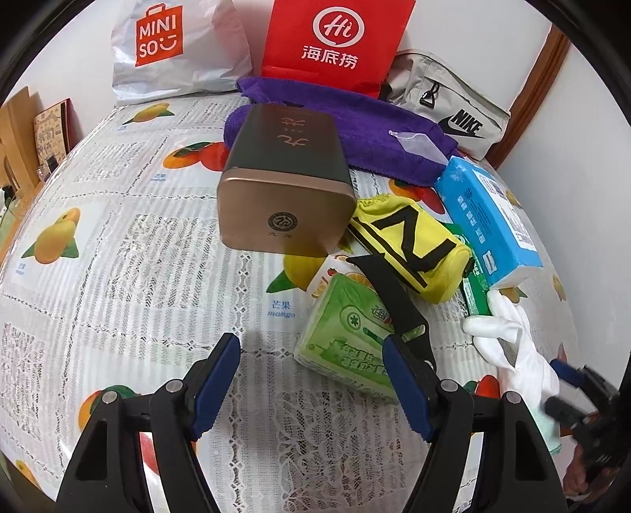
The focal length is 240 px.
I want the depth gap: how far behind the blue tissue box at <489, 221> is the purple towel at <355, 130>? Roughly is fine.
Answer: 4 inches
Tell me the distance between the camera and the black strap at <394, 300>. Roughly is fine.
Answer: 5 inches
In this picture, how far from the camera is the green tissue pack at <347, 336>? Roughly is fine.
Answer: 5 inches
